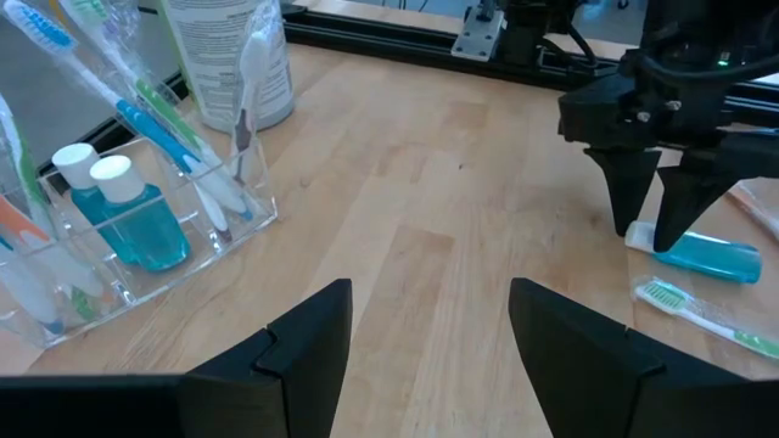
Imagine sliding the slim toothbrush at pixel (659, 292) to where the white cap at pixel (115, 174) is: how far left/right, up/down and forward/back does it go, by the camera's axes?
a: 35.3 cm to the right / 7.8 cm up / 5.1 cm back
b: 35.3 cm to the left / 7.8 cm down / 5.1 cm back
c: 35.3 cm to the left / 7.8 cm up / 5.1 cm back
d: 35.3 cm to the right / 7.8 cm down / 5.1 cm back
c

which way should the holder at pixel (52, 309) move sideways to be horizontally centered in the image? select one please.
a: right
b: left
a

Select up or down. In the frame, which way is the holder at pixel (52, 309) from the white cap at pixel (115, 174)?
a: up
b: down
b

